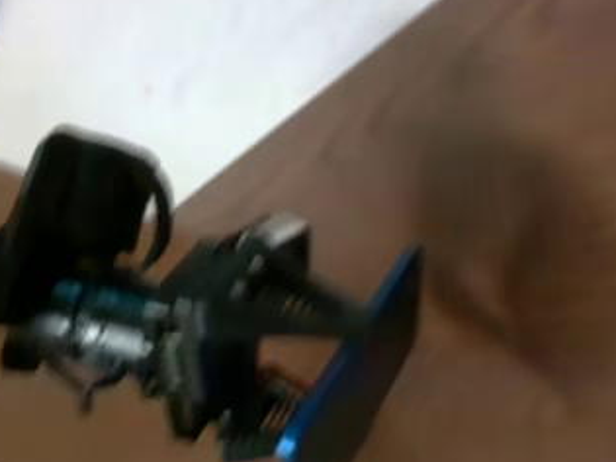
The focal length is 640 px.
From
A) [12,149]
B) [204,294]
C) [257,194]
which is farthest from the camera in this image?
[12,149]

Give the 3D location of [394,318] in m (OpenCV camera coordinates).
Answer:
(0.046, 0.047, 0.337)

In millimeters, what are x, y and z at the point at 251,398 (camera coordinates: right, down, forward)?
(-32, 95, 356)

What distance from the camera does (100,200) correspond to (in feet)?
1.154

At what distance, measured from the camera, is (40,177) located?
34.4 cm

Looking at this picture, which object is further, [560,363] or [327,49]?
[327,49]

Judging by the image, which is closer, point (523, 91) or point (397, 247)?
point (523, 91)

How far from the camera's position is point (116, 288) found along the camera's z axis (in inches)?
13.14

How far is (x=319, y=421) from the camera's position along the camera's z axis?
0.273 m

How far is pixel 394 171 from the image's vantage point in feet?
1.943

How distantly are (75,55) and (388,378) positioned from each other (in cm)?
59.2

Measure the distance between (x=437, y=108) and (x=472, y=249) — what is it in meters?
0.153

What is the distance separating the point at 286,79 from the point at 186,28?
125 millimetres

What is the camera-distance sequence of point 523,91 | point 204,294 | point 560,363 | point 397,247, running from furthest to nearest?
point 397,247 > point 523,91 > point 560,363 > point 204,294

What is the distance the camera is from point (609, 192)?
0.397 m

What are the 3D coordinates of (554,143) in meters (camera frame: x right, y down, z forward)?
(0.171, -0.060, 0.445)

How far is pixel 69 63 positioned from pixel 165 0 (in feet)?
0.584

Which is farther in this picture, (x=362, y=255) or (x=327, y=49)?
(x=327, y=49)

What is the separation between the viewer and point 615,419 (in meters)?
0.345

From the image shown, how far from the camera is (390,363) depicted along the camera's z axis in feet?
1.151

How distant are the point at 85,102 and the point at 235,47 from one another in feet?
0.812

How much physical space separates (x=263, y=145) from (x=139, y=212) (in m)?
0.503

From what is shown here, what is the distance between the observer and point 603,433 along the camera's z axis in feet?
1.140
